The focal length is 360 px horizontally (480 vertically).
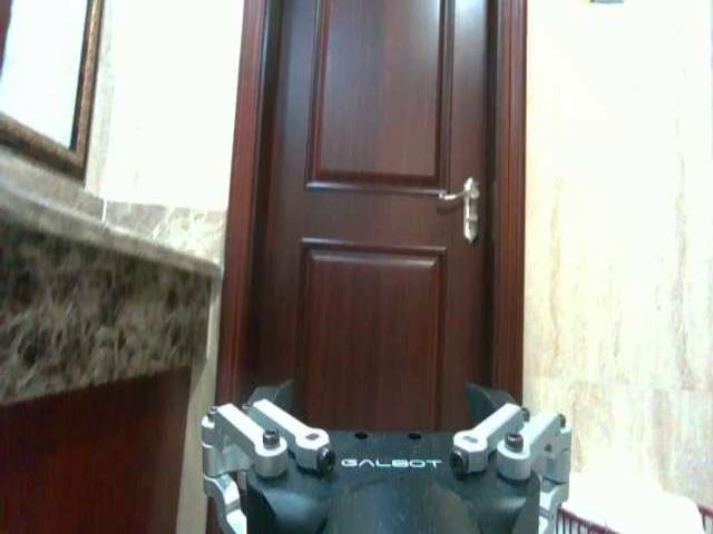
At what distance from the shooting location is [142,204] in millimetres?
1024

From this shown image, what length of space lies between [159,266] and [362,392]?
594 mm

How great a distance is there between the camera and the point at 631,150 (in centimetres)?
98.7

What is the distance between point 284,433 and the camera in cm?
13.7

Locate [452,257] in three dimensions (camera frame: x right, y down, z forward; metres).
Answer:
(0.268, -0.030, 1.078)

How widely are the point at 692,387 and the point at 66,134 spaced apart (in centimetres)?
169.6

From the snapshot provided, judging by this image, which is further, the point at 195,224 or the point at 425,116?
the point at 425,116

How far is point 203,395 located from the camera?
0.974 m

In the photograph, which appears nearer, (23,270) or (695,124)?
(23,270)

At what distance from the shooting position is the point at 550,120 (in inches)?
39.64

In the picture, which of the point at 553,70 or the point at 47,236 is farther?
the point at 553,70

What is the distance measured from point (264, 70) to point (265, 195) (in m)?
0.273

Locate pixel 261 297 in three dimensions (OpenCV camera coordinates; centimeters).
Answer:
(-30.8, 6.0, 107.5)

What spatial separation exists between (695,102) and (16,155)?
5.599 feet

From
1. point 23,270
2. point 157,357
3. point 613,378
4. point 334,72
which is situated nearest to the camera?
point 23,270

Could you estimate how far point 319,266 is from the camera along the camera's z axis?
1.095m

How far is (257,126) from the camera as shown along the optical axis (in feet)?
3.376

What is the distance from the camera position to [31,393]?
493 mm

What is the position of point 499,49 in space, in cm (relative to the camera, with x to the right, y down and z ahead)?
(39.5, -48.3, 103.7)

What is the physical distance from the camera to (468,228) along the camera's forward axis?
107.3 cm

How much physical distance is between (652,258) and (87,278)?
1284 millimetres

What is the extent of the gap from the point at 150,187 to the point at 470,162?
0.958 m

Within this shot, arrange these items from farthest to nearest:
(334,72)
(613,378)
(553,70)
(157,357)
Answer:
(334,72) > (553,70) > (613,378) > (157,357)
